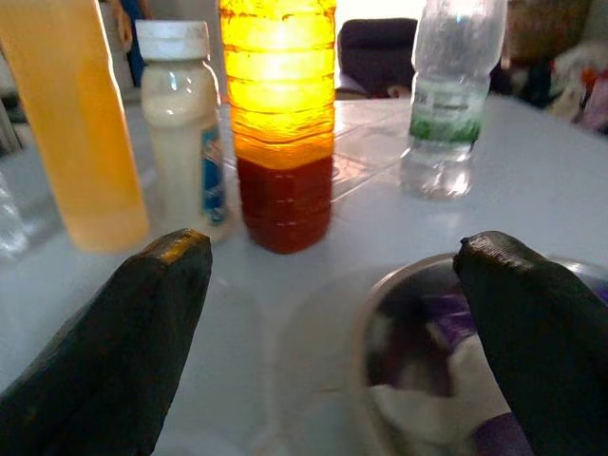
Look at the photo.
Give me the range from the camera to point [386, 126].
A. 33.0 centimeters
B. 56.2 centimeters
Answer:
B
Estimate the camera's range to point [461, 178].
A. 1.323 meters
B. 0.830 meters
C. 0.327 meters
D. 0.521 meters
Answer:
C
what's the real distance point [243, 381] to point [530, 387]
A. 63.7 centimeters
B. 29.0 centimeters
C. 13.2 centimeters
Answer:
C
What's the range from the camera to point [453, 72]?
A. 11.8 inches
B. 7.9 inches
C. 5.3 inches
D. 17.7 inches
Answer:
A
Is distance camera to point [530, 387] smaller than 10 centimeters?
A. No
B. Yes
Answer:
B
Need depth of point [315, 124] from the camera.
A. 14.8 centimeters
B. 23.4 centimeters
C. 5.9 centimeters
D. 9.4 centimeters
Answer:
B
